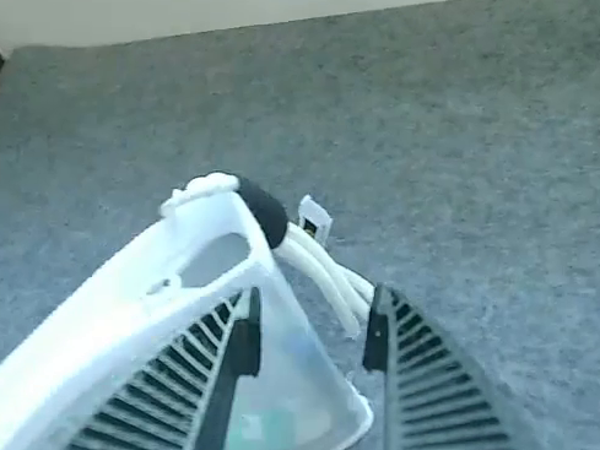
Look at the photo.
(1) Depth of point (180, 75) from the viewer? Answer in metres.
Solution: 0.533 m or so.
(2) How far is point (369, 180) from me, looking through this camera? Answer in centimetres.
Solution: 39.3 cm.
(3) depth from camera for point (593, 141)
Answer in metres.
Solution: About 0.343 m from the camera.
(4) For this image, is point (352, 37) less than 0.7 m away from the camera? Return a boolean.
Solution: True
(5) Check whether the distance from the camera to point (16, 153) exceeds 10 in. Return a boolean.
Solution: True
